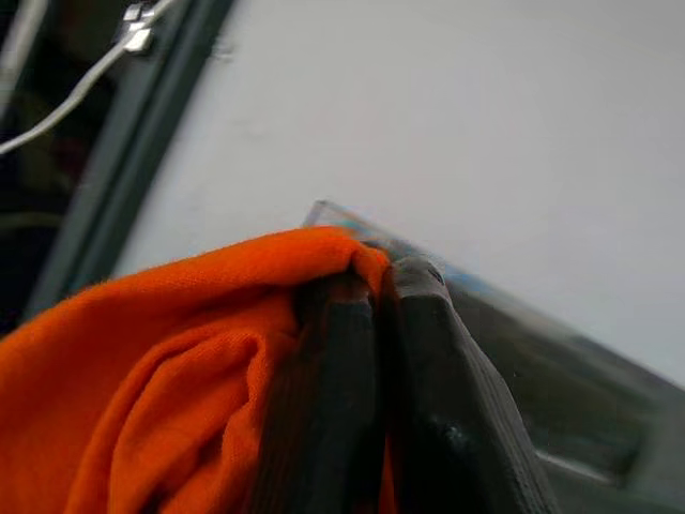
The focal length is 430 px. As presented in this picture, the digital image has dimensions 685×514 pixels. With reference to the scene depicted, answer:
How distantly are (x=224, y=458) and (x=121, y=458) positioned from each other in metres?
0.018

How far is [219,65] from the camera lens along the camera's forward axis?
2.154ft

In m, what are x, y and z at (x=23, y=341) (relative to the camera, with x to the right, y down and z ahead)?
(-0.059, 0.016, 0.079)

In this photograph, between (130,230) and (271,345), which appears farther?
(130,230)

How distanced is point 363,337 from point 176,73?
2.249ft

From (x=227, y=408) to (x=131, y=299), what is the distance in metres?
0.027

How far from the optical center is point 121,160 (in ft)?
2.190

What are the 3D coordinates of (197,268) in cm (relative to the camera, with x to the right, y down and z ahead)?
(-2.7, 0.3, 8.0)

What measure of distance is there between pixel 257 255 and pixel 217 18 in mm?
685

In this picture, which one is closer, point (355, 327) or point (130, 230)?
point (355, 327)

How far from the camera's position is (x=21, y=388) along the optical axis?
7.9 cm

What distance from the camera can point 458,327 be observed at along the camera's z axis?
0.069 metres

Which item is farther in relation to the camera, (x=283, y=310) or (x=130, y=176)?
(x=130, y=176)

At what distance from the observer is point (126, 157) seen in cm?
67.0

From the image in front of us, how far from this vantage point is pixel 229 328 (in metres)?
0.080

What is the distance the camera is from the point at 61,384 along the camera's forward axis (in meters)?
0.081

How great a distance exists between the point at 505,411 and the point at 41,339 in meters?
0.080

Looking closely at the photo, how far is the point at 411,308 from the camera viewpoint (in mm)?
71

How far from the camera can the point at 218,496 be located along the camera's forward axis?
2.67 inches

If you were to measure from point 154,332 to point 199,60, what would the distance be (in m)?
0.668

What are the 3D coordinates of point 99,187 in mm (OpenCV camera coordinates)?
(-379, -99, 669)
